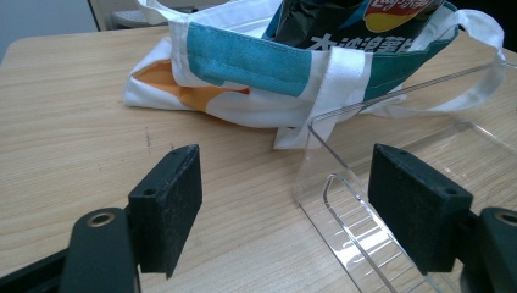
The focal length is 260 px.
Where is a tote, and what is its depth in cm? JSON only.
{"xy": [213, 70], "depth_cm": 19.1}
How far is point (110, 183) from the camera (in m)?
0.219
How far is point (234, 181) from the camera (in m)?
0.230
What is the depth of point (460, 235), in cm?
6.7
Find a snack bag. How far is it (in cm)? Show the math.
Pixel: (371, 26)
Opposite edges: (278, 26), (423, 26)
Apparent span = 423 − 278 = 145 px
Real span ≈ 12.0 cm
Distance from the camera = focal length × real span / apparent span = 260 × 12.0 / 145 = 21.5 cm
